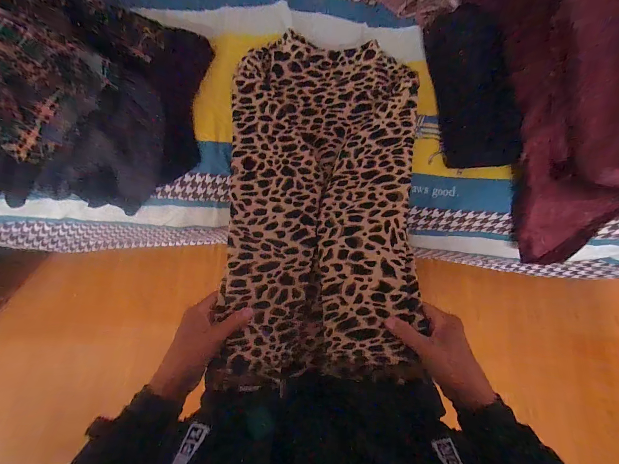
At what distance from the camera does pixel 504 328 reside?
96.5 cm

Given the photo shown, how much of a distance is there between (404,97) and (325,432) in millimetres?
526

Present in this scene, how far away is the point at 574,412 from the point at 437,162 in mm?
926

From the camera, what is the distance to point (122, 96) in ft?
1.602

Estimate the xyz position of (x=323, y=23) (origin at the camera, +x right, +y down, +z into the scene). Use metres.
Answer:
(0.029, -0.409, 0.582)

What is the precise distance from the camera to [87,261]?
1.031m

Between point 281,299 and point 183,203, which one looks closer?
point 281,299

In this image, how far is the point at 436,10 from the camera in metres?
0.581

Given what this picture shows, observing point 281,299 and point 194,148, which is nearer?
point 281,299

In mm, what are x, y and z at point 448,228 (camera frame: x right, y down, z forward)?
(266, -7, 569)

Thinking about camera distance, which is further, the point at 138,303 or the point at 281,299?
the point at 138,303

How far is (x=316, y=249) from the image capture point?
476 millimetres

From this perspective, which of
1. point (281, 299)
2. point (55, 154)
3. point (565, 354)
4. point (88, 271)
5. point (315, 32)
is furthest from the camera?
point (88, 271)

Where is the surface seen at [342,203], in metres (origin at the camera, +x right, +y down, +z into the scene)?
(0.054, -0.047, 0.490)

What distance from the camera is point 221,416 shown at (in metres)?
0.373

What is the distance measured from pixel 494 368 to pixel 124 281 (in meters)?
1.312

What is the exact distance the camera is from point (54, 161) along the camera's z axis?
496 millimetres

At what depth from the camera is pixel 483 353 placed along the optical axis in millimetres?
962

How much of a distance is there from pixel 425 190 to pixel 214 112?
0.412 metres

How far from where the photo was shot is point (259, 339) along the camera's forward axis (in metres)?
0.417

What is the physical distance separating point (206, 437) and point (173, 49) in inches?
24.98

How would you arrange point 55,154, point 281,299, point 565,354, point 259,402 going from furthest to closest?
point 565,354 → point 55,154 → point 281,299 → point 259,402

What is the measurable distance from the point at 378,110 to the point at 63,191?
0.574 m
